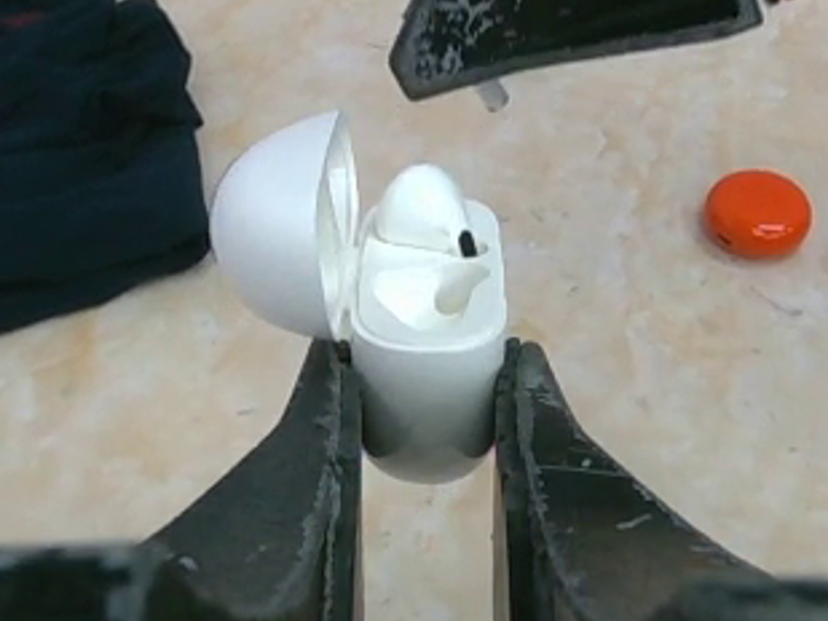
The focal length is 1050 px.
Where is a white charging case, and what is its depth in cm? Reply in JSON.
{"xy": [387, 285], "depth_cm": 13.6}
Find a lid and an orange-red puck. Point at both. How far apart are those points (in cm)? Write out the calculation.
Lid: at (288, 207), depth ≈ 13.2 cm
Orange-red puck: at (756, 218), depth ≈ 48.4 cm
Offset across the image ≈ 16.8 cm
Depth offset = 48.4 - 13.2 = 35.2 cm
Straight-line distance = √(offset across the image² + depth offset²) = √(16.8² + 35.2²) = 39.0 cm
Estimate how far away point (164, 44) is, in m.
0.562
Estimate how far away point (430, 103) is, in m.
0.587
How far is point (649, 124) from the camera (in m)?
0.565
